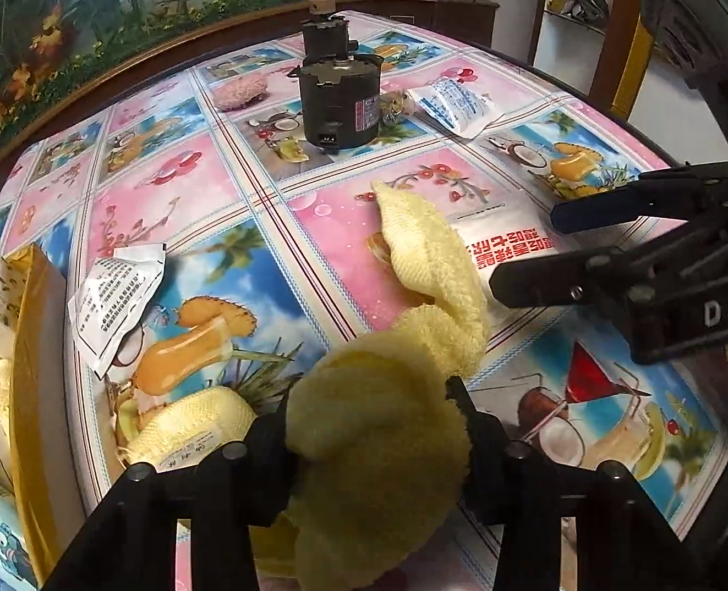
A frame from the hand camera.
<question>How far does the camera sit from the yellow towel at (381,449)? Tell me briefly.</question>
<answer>About 73 mm.</answer>
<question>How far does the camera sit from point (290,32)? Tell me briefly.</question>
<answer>About 479 mm.</answer>
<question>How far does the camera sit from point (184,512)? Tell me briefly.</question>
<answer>About 63 mm.</answer>
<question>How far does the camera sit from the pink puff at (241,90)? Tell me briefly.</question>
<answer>About 262 mm.</answer>
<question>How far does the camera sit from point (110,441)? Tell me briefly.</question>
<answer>About 117 mm.</answer>
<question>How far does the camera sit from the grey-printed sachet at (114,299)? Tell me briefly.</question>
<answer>About 145 mm.</answer>
